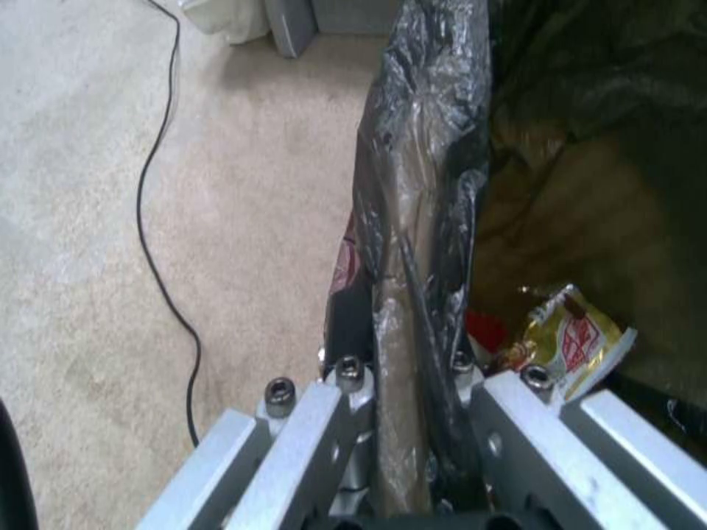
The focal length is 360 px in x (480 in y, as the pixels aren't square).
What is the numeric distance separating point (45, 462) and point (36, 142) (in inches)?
23.09

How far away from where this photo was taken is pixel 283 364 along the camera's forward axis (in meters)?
0.517

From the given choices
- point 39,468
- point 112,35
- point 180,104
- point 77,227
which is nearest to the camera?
point 39,468

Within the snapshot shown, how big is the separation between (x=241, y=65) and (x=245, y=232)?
37.2 centimetres

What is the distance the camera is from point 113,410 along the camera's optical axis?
51.5 cm

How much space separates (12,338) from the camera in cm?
58.1

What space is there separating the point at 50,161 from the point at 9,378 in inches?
15.13

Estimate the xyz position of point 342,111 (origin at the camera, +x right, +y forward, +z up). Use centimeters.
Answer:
(-2.1, 72.0, 23.8)

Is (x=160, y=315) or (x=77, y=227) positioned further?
(x=77, y=227)

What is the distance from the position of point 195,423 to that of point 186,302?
0.508ft

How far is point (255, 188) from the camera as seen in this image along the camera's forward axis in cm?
66.2

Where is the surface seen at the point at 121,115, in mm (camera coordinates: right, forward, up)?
(-522, 797, 259)

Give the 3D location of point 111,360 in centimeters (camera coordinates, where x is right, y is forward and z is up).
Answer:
(-37.4, 54.9, -10.7)

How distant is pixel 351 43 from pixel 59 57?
0.805 meters

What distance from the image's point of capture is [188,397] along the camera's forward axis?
51.0 centimetres

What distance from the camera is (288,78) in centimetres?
78.3

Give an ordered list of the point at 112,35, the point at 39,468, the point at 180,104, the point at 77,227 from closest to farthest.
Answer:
the point at 39,468 → the point at 77,227 → the point at 180,104 → the point at 112,35

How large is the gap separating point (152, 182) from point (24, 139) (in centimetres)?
38.1

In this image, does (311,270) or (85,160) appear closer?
(311,270)

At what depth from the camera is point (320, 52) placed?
31.80 inches

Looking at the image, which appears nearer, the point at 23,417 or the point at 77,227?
the point at 23,417

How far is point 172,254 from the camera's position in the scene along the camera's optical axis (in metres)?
0.620

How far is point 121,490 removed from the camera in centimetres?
46.8
